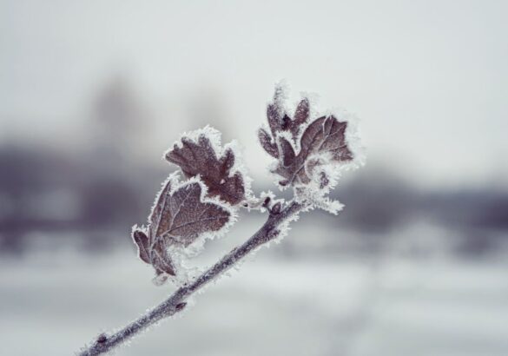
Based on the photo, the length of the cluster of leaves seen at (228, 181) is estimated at 3.0 inches.
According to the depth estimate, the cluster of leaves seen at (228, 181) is 10.9 inches from the camera.
